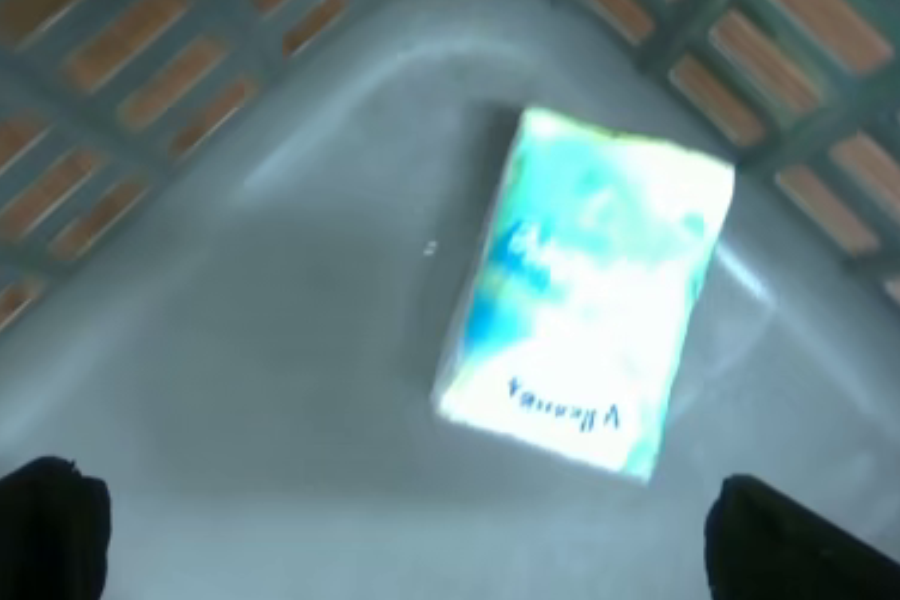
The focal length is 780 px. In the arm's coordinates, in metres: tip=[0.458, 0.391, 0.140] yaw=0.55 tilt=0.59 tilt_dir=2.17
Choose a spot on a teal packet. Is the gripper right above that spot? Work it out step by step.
Teal packet: pixel (613, 197)
Spot straight below the gripper: (411, 416)
Error right in the picture ≈ 0.046 m
Error up in the picture ≈ 0.053 m
Picture right, in the arm's axes = (cos(yaw), sin(yaw)) = (cos(0.55), sin(0.55)) = (0.853, 0.523)
Picture up, in the arm's axes = (-sin(yaw), cos(yaw)) = (-0.523, 0.853)
Move = error right · picture right + error up · picture up = 0.046 · (0.853, 0.523) + 0.053 · (-0.523, 0.853) = (0.012, 0.069) m
Goal = tip + move = (0.458, 0.391) + (0.012, 0.069) = (0.470, 0.460) m
Distance to move = √(0.012² + 0.069²) = 0.070 m
Lined up (within 0.02 m)? 0.070 ≥ 0.02, so no
